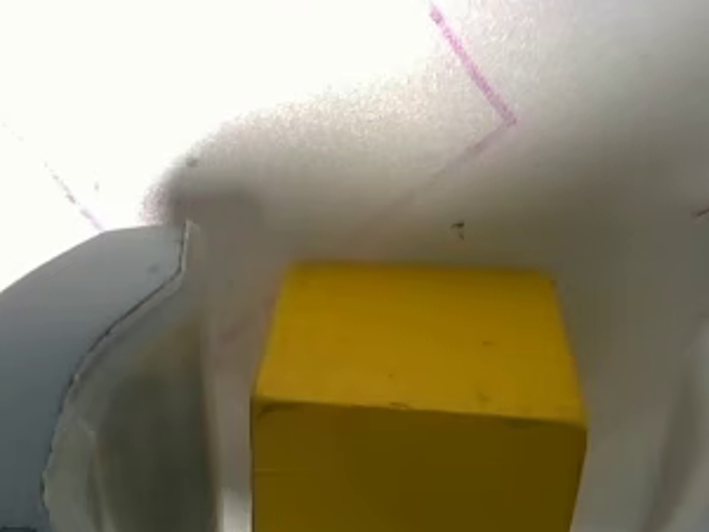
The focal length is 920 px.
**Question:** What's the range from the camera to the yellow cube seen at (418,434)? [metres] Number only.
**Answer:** 0.112

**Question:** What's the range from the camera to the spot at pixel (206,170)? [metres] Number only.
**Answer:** 0.142

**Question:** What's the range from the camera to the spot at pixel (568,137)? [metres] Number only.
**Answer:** 0.137

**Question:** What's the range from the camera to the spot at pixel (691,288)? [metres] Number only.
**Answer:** 0.146

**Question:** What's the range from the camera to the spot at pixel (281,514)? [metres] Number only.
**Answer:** 0.117

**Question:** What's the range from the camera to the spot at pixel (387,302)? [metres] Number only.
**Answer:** 0.136

